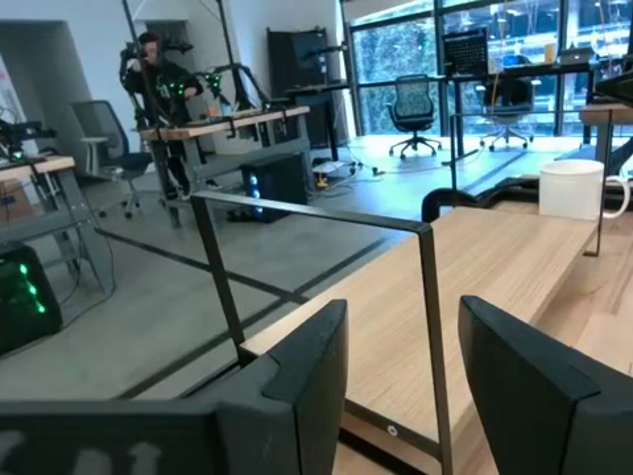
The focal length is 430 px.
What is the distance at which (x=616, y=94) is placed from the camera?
1.587 ft

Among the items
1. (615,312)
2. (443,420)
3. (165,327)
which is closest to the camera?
(443,420)

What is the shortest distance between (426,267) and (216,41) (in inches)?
186.98

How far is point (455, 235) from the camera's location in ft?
1.684

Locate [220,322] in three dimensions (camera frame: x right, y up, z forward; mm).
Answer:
(-481, -435, 2238)

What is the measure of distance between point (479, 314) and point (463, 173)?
3786 mm

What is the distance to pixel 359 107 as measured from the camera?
5171mm

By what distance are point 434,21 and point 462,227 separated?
14.780 ft

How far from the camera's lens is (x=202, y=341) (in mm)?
2092

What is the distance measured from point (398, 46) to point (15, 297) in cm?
414.7

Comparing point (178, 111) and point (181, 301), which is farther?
point (178, 111)

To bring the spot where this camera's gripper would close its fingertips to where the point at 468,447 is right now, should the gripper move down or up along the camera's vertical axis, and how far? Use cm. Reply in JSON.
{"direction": "down", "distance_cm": 11.9}

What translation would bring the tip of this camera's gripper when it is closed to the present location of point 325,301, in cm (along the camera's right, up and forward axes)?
(-1.2, -4.2, 30.7)

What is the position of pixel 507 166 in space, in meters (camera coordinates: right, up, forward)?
(1.638, 0.606, 3.516)

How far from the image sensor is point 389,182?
12.641 ft

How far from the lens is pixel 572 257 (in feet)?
1.355

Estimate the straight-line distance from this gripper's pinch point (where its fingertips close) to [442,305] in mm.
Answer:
279

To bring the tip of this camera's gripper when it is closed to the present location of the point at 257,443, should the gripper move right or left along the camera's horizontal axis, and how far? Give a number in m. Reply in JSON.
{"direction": "left", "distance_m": 0.028}

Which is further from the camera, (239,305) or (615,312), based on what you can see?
(239,305)

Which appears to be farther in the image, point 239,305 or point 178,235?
point 178,235

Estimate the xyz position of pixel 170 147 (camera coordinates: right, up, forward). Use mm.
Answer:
(-1213, 760, 3742)

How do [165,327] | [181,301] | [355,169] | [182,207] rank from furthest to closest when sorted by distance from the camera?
[355,169] → [182,207] → [181,301] → [165,327]

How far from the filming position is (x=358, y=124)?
5.253 meters

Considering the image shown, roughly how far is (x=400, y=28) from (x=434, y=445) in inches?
198.03

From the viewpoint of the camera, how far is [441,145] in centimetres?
477.4

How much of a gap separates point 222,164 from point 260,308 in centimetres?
161.9

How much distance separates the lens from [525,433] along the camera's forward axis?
0.067 m
